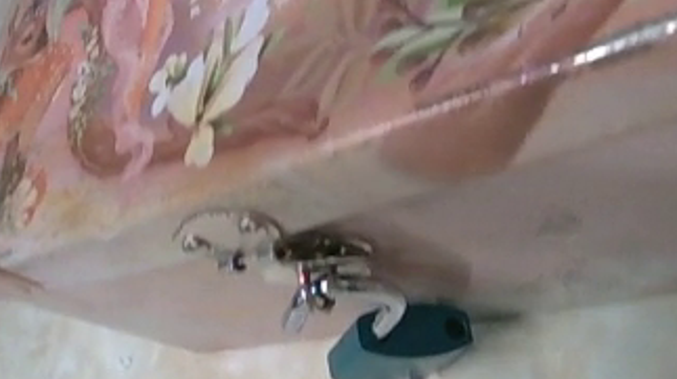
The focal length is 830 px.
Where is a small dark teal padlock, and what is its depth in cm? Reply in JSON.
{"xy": [430, 333], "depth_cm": 17.0}
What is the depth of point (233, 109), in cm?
13.3
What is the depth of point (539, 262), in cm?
14.3
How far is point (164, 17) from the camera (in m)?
0.171
